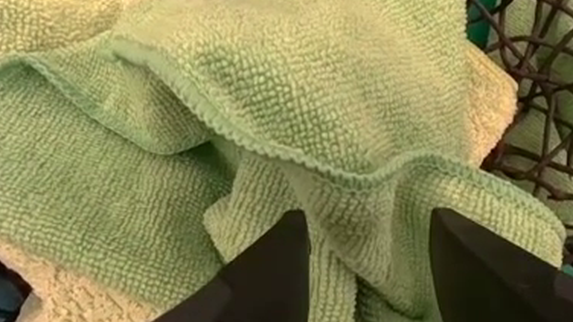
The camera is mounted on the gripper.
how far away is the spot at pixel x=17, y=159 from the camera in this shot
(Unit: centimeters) 15.5 centimeters
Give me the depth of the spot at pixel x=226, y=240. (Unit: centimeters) 14.8 centimeters
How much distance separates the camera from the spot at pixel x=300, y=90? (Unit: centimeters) 11.4 centimeters
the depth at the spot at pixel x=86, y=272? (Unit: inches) 6.0 inches
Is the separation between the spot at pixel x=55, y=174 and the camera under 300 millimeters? yes
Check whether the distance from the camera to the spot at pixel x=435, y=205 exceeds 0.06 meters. yes
